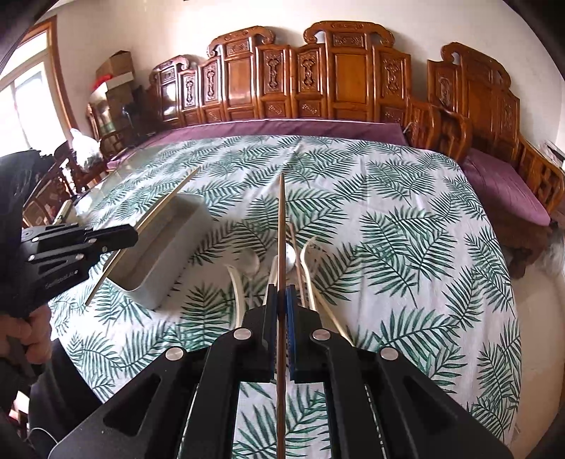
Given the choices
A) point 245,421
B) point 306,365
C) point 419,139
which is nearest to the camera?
point 306,365

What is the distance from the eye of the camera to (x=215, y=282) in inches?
11.70

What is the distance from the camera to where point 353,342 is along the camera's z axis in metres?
0.217

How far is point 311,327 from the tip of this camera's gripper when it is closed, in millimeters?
43

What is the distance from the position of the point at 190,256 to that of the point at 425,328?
35.8cm

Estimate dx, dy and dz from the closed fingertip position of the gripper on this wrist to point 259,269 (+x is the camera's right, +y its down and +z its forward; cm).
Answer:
(-3.2, 0.8, 17.6)

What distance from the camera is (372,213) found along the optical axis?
1.171ft

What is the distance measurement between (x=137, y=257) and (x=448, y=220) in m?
0.590

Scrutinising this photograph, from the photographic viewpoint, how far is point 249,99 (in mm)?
1191

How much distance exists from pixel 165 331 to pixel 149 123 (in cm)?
205.2

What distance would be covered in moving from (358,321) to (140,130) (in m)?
2.063

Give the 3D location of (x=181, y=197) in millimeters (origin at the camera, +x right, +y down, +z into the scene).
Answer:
(-194, -78, 385)

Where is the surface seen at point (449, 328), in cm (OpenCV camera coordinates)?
(21.5, 11.5, 19.8)

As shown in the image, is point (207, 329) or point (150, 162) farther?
point (150, 162)

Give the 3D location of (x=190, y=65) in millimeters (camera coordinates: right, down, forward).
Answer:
(-691, -1315, 1154)

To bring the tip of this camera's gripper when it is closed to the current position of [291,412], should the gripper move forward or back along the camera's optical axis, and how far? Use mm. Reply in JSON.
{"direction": "forward", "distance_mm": 41}

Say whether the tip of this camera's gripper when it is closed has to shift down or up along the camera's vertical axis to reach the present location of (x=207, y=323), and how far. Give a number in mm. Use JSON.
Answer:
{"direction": "down", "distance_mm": 72}

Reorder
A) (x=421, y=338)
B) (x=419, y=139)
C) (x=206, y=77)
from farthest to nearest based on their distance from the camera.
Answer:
1. (x=206, y=77)
2. (x=419, y=139)
3. (x=421, y=338)

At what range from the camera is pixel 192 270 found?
31.6cm

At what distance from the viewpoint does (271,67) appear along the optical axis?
1029 mm

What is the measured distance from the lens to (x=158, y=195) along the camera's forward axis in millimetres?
492

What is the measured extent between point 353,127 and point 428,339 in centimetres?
103.2

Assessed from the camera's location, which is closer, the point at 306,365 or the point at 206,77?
the point at 306,365

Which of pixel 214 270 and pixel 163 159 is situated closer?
pixel 214 270

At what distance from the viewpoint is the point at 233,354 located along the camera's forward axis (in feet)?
0.222

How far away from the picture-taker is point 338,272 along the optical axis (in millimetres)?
286

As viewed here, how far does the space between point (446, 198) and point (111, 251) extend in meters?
0.559
